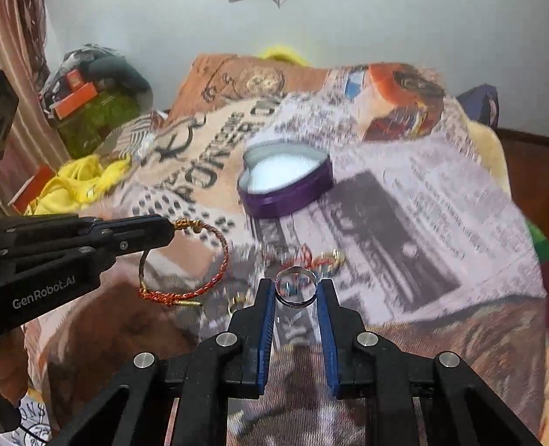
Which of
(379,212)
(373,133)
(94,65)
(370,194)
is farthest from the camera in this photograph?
(94,65)

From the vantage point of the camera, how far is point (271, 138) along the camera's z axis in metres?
0.344

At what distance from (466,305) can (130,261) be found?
26.4cm

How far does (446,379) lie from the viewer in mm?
53

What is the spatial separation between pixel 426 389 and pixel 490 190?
0.898 feet

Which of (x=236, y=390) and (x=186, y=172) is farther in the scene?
(x=186, y=172)

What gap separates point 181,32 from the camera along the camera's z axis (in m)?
1.222

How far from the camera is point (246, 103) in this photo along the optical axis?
0.438 m

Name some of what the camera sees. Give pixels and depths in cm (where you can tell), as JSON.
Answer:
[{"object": "blanket", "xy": [358, 286], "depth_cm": 18.1}, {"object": "silver ring", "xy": [295, 284]}]

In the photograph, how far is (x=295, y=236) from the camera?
0.771 ft

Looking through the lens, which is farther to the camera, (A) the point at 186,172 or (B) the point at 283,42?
(B) the point at 283,42

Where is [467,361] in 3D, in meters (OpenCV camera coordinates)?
(0.118, 0.087, 0.118)

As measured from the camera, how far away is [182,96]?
0.661m

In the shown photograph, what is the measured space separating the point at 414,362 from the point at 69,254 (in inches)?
5.27

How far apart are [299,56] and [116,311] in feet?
4.838

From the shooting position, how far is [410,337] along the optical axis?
0.460ft

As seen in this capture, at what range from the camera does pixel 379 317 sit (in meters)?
0.157

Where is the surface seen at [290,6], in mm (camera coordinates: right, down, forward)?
(61, -1111, 1048)
